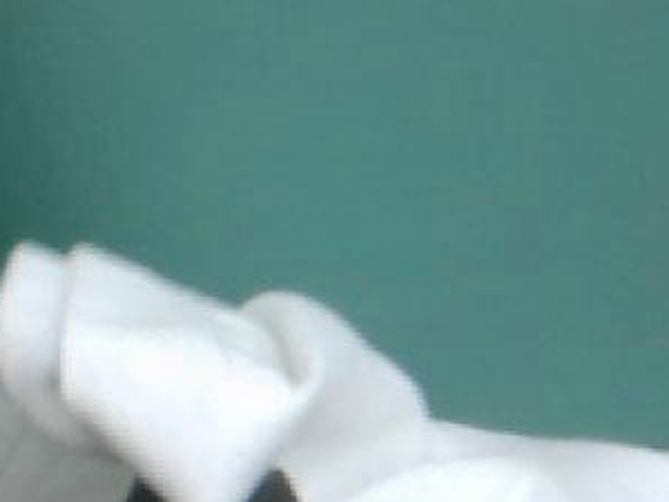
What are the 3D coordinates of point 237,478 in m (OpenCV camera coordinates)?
(-0.010, 0.023, 0.109)

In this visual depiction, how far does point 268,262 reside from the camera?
22.3cm

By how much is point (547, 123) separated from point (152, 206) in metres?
0.083

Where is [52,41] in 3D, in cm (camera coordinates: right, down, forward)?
(-5.9, -4.4, 22.5)

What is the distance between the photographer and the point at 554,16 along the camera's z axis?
0.240 metres

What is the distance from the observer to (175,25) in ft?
0.752

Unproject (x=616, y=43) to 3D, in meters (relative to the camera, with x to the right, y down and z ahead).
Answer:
(0.058, -0.043, 0.240)

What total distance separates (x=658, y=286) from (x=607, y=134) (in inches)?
1.29

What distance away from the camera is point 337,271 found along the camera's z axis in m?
0.224

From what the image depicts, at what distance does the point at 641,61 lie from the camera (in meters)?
0.240

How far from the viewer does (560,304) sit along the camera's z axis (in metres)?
0.228

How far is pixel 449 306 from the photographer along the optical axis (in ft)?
0.740

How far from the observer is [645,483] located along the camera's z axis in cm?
21.8

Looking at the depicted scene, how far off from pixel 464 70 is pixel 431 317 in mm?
53

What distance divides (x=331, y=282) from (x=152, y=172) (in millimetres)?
43

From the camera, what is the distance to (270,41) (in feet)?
0.759

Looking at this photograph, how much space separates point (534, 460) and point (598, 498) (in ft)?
0.043
